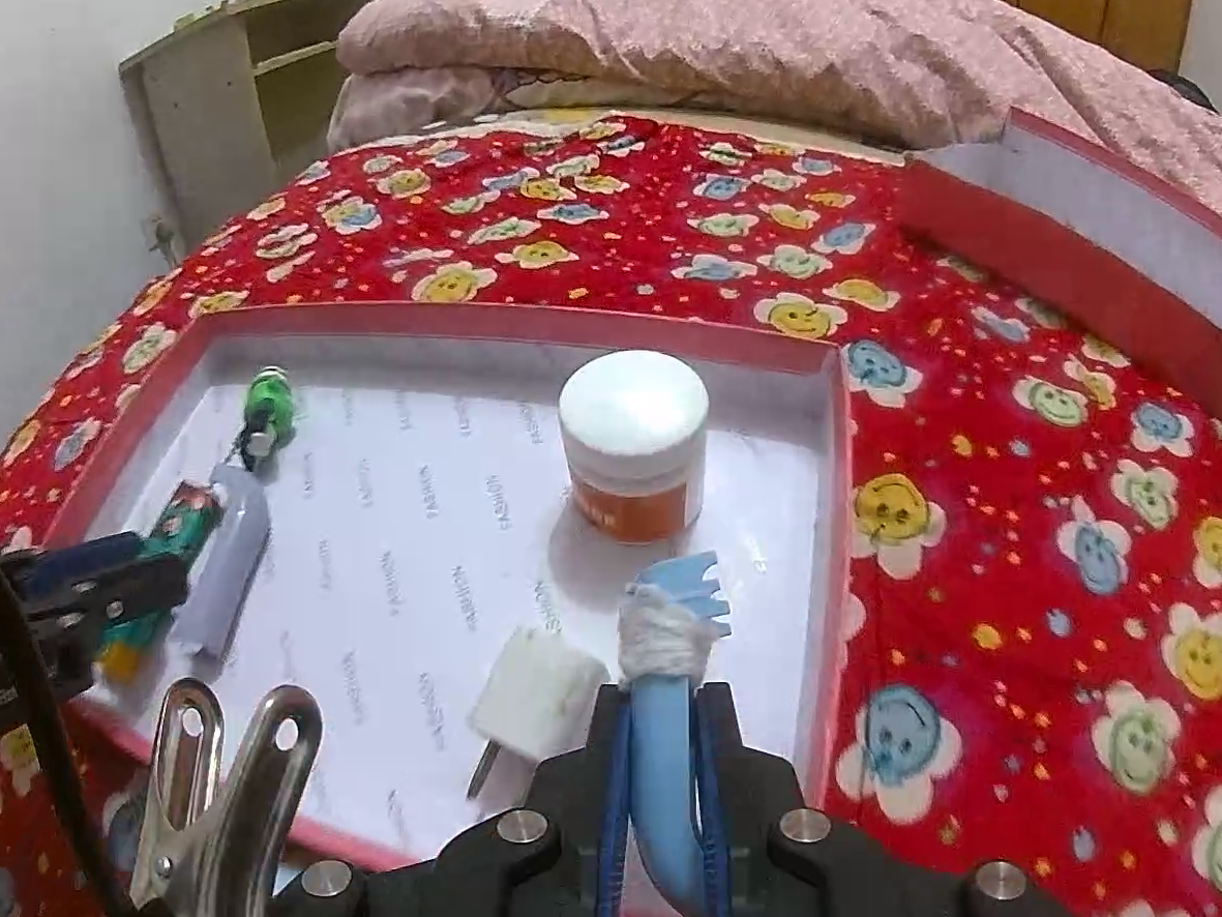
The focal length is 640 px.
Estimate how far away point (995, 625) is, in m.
0.180
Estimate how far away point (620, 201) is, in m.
0.368
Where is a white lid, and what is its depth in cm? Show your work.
Location: (635, 407)
Edges: (560, 414), (706, 414)
Size in the image = 706 - 560 = 146 px
Physical size ≈ 3.9 cm
Distance = focal length · physical size / size in the image = 640 · 3.9 / 146 = 17.1 cm
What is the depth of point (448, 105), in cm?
61.0
